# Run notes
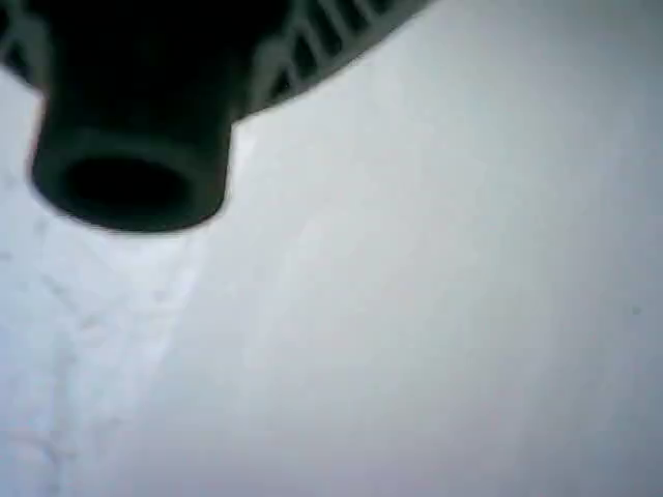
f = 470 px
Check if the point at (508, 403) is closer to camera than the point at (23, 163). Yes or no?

No

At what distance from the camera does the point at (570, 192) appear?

22.7 cm

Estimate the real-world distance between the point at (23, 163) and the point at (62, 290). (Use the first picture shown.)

6.0 cm

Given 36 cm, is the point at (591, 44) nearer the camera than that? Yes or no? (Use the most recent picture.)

Yes

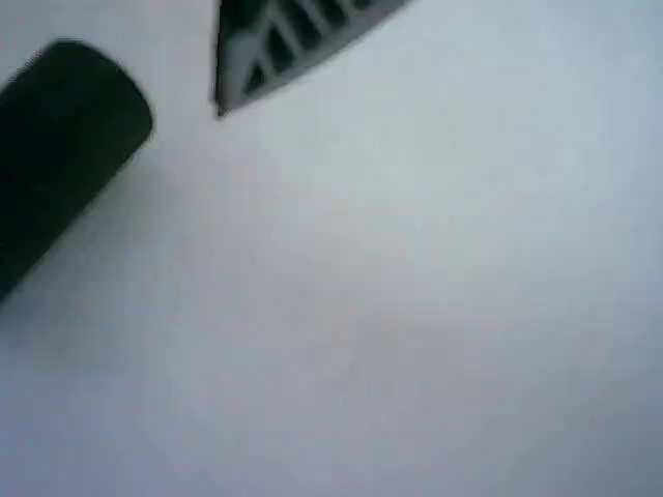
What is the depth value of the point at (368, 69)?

15.2 cm

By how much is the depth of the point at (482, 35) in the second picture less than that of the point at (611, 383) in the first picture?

10.6 cm

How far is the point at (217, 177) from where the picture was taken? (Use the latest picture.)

17.4 cm

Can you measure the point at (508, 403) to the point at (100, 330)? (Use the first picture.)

21.0 cm

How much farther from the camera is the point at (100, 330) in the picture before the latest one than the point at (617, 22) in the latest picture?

8.9 cm

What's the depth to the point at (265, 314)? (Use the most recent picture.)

19.9 cm

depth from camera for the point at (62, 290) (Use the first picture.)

22.2 cm

